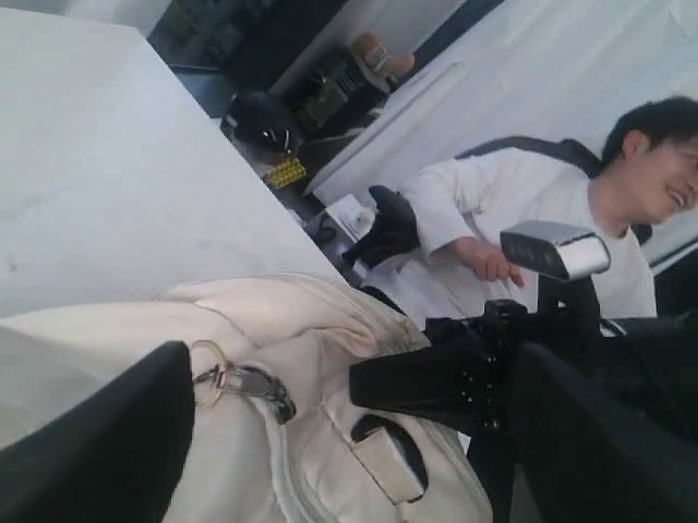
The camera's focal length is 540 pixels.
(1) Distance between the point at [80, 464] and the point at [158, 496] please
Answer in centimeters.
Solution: 3.4
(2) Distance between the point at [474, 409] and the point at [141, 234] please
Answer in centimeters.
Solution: 36.2
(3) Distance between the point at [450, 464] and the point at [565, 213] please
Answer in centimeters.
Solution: 79.3
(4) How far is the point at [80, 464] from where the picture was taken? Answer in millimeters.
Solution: 72
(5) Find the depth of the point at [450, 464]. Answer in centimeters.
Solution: 29.1
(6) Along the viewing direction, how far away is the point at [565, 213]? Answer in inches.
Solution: 38.9
